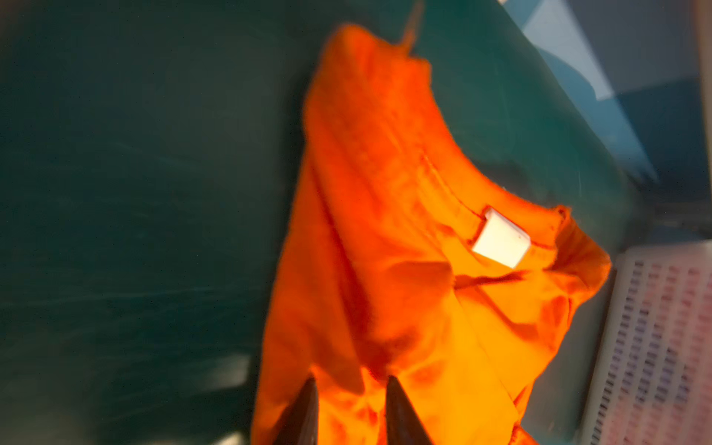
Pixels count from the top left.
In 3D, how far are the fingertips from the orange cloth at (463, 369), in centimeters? The gap is 8.1 cm.
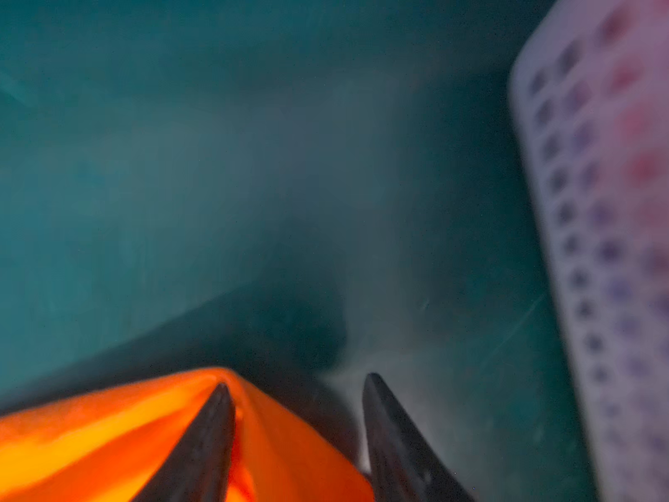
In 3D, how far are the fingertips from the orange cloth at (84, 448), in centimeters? The gap is 7.5 cm.
